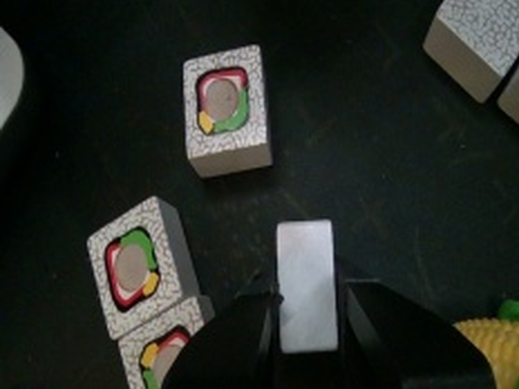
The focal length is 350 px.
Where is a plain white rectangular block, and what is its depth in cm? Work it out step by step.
Pixel: (305, 249)
Edges: (281, 288), (334, 286)
Size in the image = √((334 - 281)² + (288 - 286)²) = 53 px
Physical size ≈ 2.0 cm
Depth = focal length × physical size / size in the image = 350 × 2.0 / 53 = 13.2 cm
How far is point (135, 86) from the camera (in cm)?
19.1
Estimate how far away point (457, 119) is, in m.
0.169
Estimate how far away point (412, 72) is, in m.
0.175
